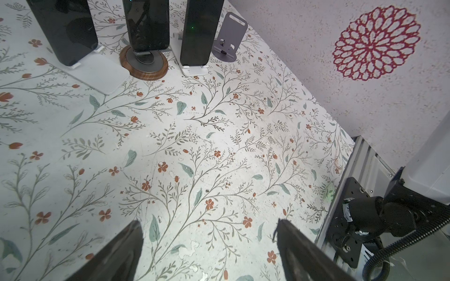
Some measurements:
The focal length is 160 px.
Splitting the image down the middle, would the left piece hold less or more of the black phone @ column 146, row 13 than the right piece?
more
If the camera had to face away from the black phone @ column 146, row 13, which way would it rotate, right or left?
right
